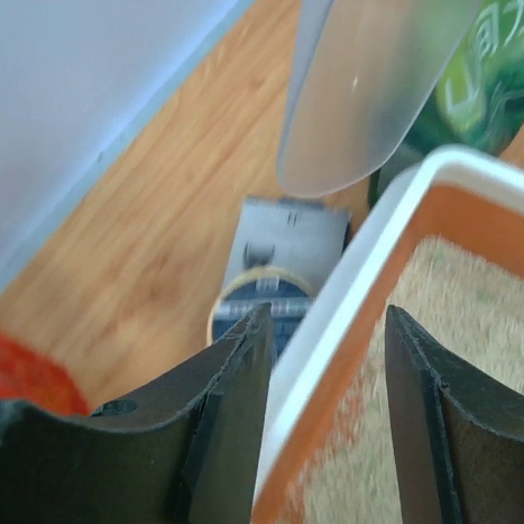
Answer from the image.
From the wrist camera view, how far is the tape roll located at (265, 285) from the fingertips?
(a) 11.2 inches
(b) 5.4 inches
a
